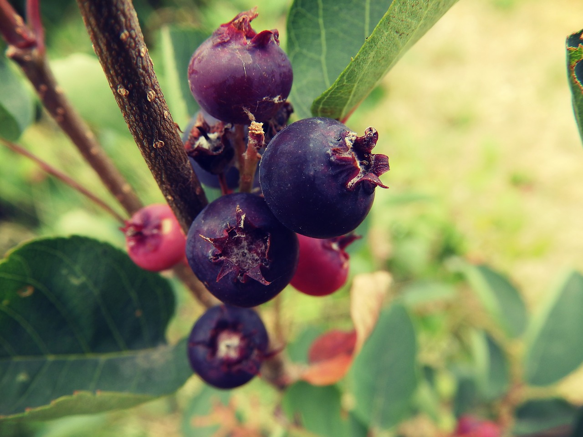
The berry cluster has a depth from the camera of 49 millimeters.
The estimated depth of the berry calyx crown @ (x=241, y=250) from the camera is 50 millimeters.
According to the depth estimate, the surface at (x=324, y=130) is 47 millimeters from the camera.
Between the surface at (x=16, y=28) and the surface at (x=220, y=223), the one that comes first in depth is the surface at (x=220, y=223).
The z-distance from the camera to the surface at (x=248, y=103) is 52 millimeters.
